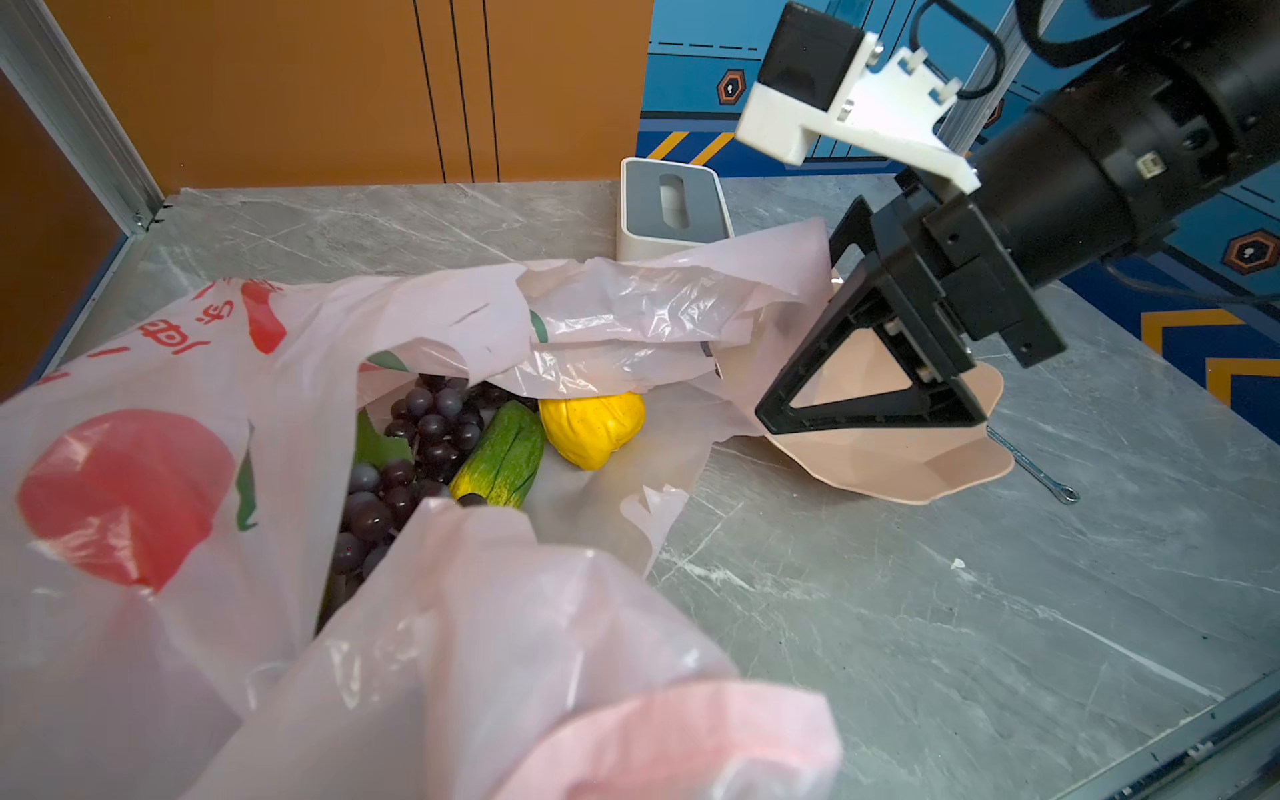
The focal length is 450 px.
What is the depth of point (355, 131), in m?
0.544
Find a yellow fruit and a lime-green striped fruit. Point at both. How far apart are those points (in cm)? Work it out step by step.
Yellow fruit: pixel (593, 430), depth ≈ 29.8 cm
Lime-green striped fruit: pixel (498, 457), depth ≈ 28.6 cm
Gap in the image plane ≈ 6.1 cm
Depth gap = 29.8 − 28.6 = 1.2 cm
Distance = √(gap in the image plane² + depth gap²) = √(6.1² + 1.2²) = 6.2 cm
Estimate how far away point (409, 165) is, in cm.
58.7
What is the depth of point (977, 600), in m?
0.331
